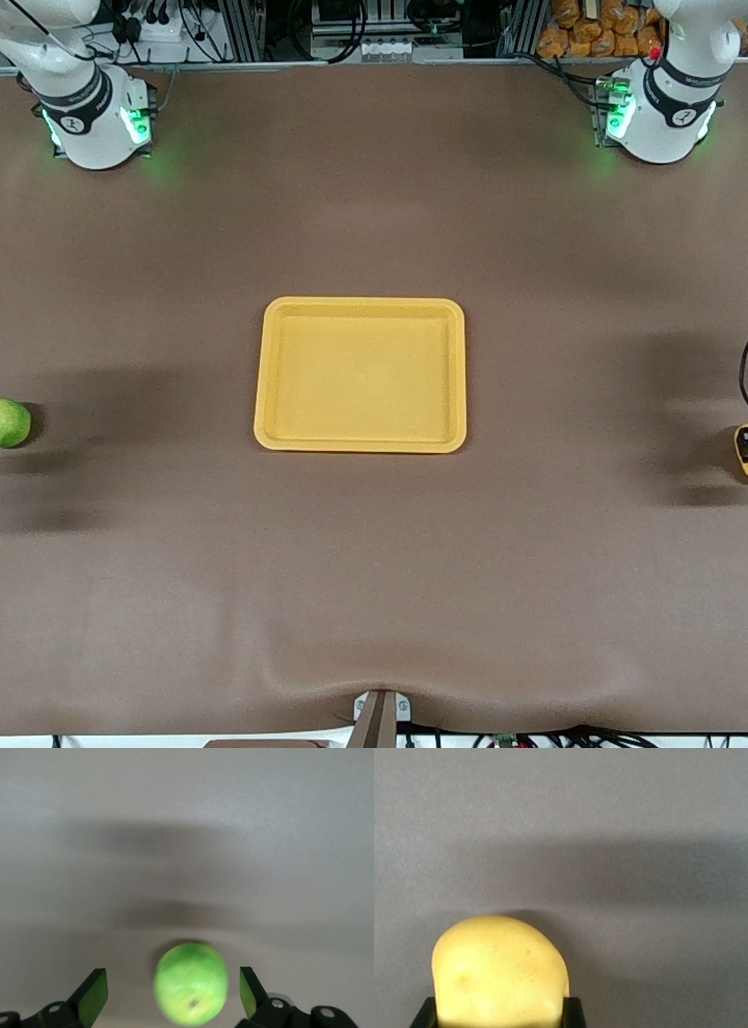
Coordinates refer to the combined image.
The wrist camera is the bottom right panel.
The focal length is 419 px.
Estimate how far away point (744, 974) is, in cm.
17.4
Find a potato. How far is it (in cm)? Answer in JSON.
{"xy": [500, 990], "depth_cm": 14.0}
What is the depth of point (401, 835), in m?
0.18
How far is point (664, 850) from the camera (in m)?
0.17
